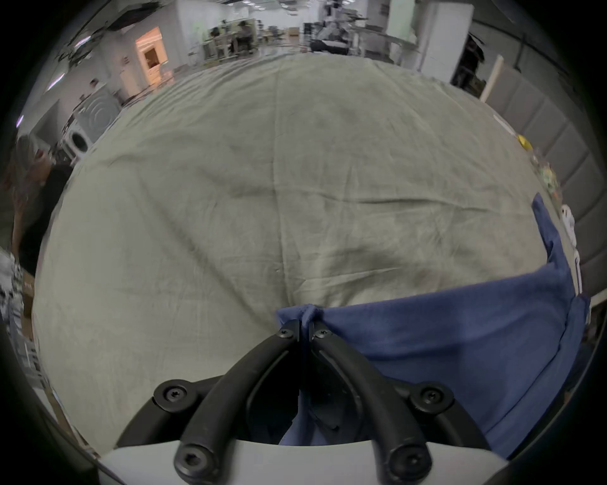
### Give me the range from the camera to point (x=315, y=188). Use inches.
Estimated at 4.4 inches.

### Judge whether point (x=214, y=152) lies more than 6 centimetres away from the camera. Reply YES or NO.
YES

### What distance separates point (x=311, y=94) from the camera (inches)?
About 7.0 inches from the camera.

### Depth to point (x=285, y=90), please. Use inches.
Point (x=285, y=90) sits about 7.3 inches away.

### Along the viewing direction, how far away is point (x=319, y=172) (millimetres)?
117 millimetres from the camera.

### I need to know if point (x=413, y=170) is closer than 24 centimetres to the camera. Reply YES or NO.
YES

